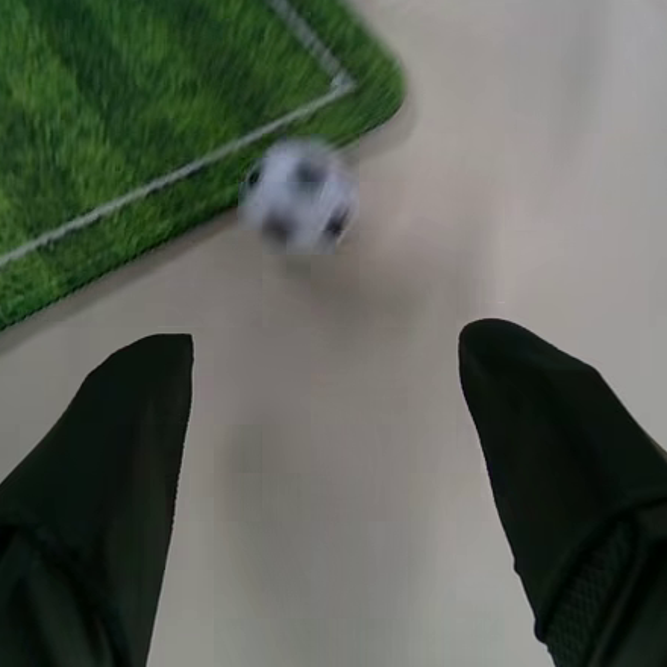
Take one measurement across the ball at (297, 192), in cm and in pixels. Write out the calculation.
Real span ≈ 2.5 cm
Edge pixels: (254, 165), (349, 224)
Apparent span = sqrt((349 - 254)^2 + (224 - 165)^2) = 112 px
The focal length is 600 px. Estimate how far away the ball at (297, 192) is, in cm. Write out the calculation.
Distance = focal length * real span / apparent span = 600 * 2.5 / 112 = 13.4 cm
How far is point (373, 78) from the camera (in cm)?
15.5
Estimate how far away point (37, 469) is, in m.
0.07
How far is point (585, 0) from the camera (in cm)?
17.5
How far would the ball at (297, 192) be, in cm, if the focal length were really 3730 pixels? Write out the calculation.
Distance = focal length * real span / apparent span = 3730 * 2.5 / 112 = 83.3 cm
